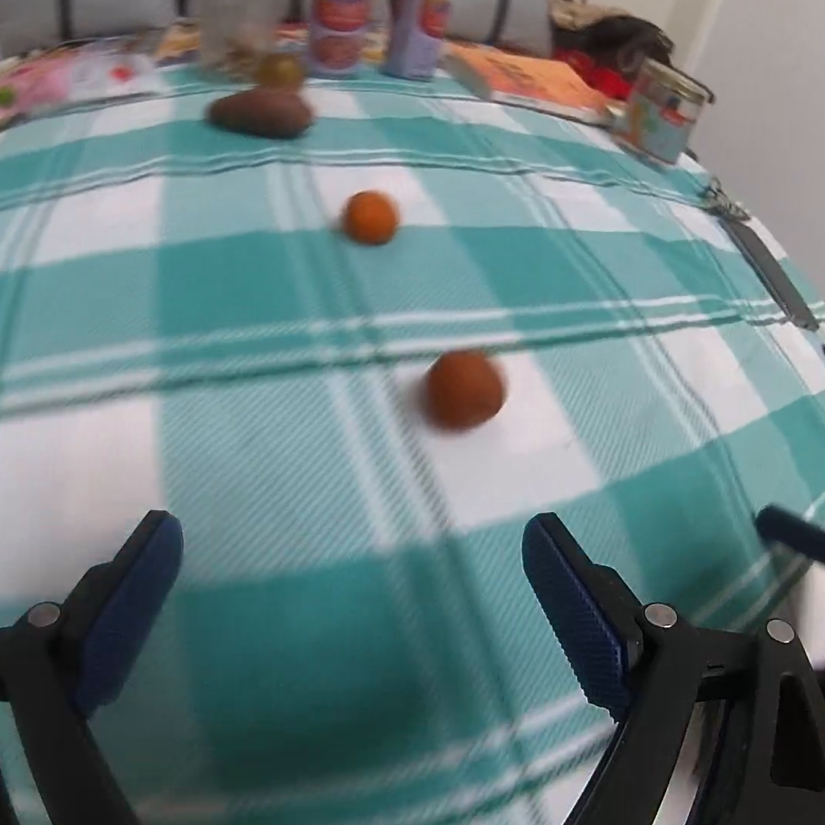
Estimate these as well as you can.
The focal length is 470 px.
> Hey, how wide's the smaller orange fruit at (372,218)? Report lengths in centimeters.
It measures about 2.9 centimeters.
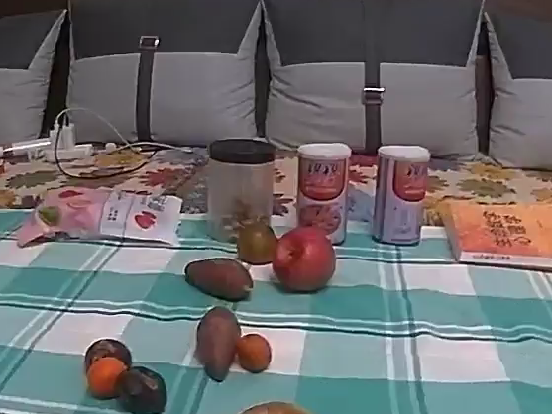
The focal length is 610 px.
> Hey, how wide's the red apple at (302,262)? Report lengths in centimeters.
It measures about 6.4 centimeters.
